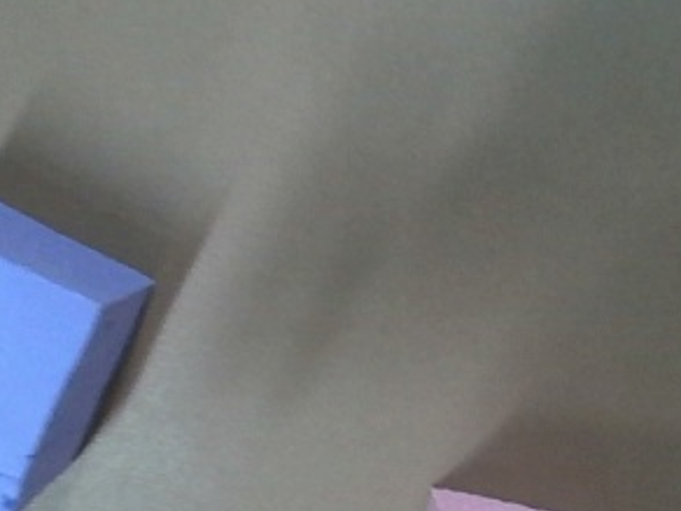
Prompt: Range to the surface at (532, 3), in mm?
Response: 256 millimetres.

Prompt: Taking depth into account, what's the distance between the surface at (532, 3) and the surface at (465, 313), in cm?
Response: 8.8 centimetres.

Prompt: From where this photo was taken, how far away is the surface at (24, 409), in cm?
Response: 20.6 centimetres.

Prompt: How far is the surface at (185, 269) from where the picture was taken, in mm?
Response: 262 millimetres.

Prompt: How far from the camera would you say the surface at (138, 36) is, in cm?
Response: 25.8 centimetres.

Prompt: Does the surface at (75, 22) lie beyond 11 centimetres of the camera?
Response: Yes.

